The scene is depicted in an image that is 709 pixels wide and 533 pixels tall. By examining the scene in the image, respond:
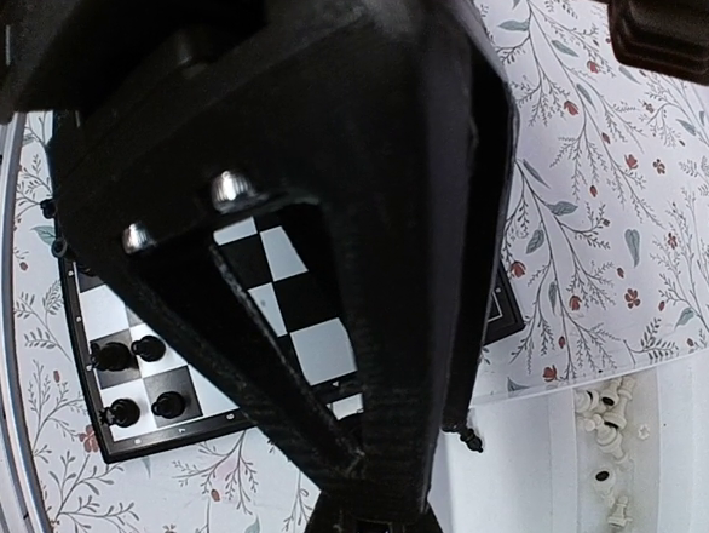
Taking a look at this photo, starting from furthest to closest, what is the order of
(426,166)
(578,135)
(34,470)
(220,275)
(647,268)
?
(578,135), (647,268), (34,470), (220,275), (426,166)

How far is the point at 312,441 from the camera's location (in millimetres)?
66

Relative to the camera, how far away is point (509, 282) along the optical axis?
0.832 ft

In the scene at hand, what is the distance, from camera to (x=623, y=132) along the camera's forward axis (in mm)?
312

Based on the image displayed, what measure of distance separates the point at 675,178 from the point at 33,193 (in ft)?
1.856

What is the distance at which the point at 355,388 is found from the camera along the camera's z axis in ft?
0.759

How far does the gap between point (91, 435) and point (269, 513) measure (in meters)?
0.130

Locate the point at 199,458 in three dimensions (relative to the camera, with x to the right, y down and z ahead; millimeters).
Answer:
(-98, 120, 228)

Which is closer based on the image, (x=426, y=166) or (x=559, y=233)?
(x=426, y=166)

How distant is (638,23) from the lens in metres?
0.039

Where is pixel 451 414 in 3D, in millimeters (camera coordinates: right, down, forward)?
(23, 36, 93)

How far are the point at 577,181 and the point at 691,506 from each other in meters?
0.314

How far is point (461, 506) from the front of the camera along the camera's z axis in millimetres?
232

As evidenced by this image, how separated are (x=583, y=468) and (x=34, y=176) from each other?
1.545 ft

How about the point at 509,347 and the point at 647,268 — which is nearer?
the point at 509,347

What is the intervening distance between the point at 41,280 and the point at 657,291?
48.1cm

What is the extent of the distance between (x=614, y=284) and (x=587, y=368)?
71 millimetres

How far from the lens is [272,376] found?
66mm

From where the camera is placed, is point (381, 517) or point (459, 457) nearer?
point (381, 517)

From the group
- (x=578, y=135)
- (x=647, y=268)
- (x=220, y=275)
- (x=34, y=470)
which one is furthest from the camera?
(x=578, y=135)

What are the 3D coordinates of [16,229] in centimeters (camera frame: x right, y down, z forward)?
(-26.3, -2.9, 24.6)

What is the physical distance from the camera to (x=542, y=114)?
12.00 inches

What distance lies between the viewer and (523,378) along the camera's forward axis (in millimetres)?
256
